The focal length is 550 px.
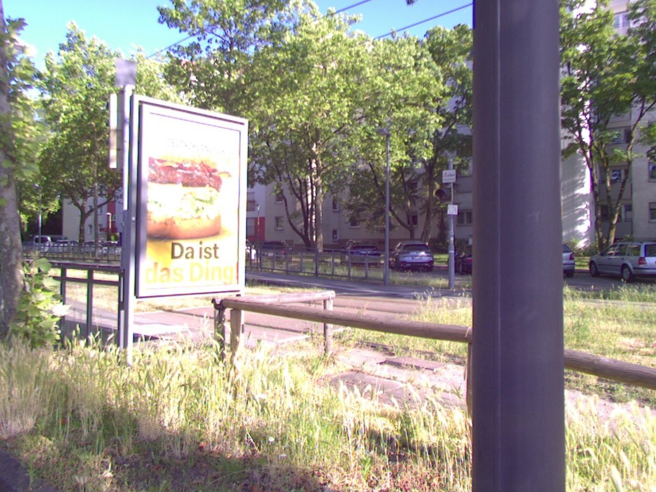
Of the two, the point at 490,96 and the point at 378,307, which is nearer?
the point at 490,96

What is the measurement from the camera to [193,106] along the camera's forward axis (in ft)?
19.1

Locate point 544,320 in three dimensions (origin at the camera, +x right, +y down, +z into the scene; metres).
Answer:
(3.65, 1.21, 9.35)

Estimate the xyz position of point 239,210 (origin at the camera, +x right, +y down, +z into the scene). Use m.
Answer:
(-1.00, -0.40, 6.20)

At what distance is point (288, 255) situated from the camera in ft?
63.7

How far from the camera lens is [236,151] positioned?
6147 mm

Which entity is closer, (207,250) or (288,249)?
(207,250)

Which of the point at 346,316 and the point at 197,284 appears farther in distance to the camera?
the point at 346,316

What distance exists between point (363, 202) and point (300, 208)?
26.4 ft

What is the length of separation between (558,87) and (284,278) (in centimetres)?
1637

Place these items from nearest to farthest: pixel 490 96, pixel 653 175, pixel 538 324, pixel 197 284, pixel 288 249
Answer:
pixel 490 96 → pixel 197 284 → pixel 538 324 → pixel 288 249 → pixel 653 175

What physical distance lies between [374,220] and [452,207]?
9.57 m

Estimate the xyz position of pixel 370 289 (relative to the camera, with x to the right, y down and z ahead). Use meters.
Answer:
(1.22, 1.21, 15.75)

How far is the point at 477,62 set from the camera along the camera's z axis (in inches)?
81.5

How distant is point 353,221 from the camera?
46.3 meters

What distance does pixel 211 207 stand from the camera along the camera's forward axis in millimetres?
5902

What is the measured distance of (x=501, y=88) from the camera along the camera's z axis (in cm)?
197

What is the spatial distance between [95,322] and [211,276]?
3.96 meters

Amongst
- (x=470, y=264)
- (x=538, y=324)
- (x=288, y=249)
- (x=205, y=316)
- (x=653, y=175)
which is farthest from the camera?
(x=653, y=175)

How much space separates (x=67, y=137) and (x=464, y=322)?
29.3 meters

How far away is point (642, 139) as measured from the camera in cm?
3875

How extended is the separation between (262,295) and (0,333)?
170 inches

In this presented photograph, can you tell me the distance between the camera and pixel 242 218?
617 centimetres
